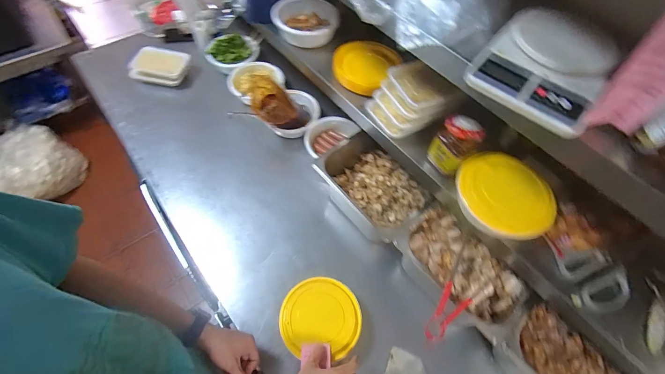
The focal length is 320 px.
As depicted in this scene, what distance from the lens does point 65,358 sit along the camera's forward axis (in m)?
0.255

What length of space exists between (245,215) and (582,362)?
2.570 ft

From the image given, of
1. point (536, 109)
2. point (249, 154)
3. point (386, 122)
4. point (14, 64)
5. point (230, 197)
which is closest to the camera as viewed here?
point (536, 109)

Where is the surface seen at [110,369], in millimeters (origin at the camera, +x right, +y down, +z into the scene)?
(-214, 175, 307)

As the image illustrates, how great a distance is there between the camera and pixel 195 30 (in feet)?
3.951

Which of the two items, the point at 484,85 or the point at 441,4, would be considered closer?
the point at 484,85

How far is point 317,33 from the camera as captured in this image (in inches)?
32.01

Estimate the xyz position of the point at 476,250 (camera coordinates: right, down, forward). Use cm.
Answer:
(31.4, 14.0, 69.7)

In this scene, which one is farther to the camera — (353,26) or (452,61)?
(353,26)

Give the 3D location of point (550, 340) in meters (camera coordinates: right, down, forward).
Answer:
(0.411, 0.289, 0.601)

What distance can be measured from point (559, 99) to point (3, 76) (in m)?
2.323

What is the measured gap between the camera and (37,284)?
275mm

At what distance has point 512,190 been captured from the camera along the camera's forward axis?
57.2 cm

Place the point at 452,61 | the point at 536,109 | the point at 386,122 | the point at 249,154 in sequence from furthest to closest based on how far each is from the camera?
the point at 249,154
the point at 386,122
the point at 452,61
the point at 536,109

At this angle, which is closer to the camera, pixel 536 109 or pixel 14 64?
pixel 536 109

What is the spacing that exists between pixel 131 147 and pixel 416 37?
2.857 feet

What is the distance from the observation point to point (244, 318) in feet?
2.369

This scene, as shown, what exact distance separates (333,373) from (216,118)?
809 mm

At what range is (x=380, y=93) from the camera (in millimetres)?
691

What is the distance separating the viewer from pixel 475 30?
0.463m

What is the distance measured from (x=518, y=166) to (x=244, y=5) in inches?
32.96

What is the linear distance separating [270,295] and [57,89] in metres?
1.945

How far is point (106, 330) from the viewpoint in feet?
1.036
